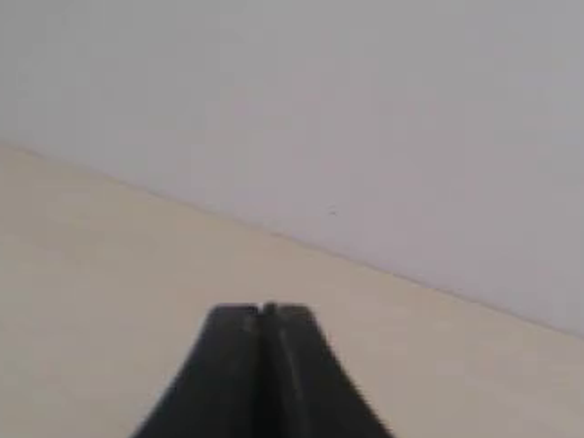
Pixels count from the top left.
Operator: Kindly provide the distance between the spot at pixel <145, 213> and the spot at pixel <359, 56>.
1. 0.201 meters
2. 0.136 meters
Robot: 1
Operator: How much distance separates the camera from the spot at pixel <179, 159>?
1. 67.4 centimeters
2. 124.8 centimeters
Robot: 1
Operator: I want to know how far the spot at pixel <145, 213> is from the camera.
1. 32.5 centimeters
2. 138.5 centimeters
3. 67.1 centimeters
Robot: 3
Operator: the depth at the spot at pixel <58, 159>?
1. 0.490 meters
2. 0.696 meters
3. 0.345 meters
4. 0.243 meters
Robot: 2
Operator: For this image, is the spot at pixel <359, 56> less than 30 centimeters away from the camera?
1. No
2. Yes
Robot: 1
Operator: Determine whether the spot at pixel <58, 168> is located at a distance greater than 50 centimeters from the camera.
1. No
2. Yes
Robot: 2
